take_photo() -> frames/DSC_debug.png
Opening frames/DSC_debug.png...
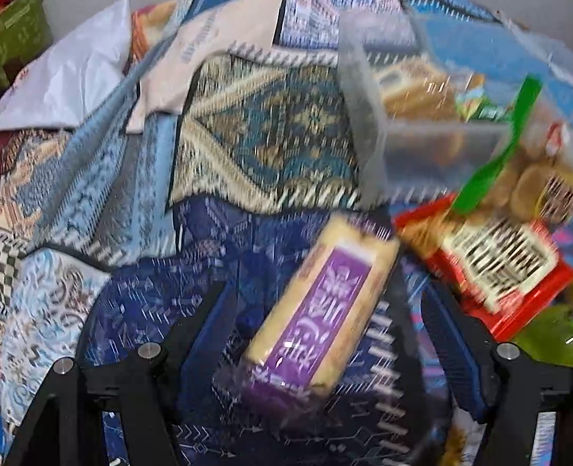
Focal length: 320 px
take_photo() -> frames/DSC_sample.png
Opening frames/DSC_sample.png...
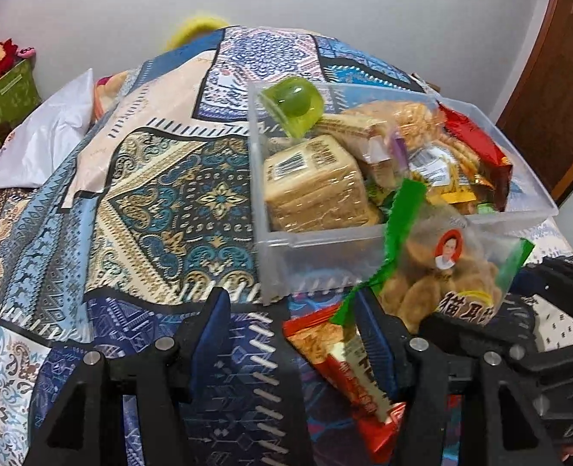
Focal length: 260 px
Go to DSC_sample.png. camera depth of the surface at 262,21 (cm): 91.9
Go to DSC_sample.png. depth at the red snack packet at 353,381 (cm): 10.9
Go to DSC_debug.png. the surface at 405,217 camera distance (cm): 17.1
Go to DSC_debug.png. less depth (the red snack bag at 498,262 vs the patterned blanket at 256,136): red snack bag
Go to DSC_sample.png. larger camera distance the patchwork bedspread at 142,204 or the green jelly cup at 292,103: patchwork bedspread
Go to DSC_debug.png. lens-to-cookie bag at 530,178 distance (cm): 13.0
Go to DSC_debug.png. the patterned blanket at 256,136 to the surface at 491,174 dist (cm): 18.6
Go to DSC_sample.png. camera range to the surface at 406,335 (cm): 7.9
